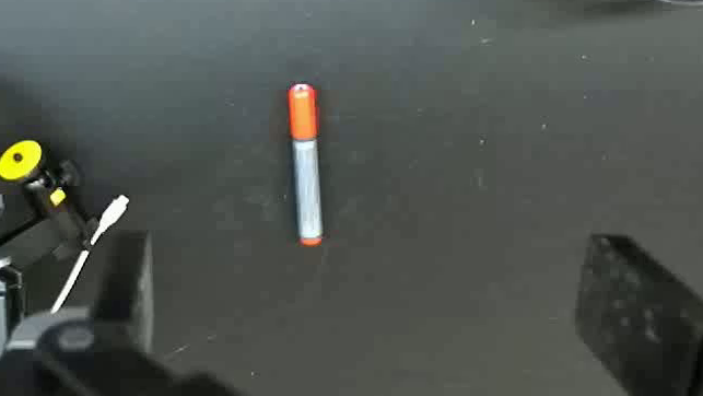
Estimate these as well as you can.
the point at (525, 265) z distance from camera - 69.2 centimeters
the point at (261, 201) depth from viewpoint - 62.3 centimeters
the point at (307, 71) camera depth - 57.4 centimeters
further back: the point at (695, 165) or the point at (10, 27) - The point at (695, 165)
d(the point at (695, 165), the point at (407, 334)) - 26.1 centimeters
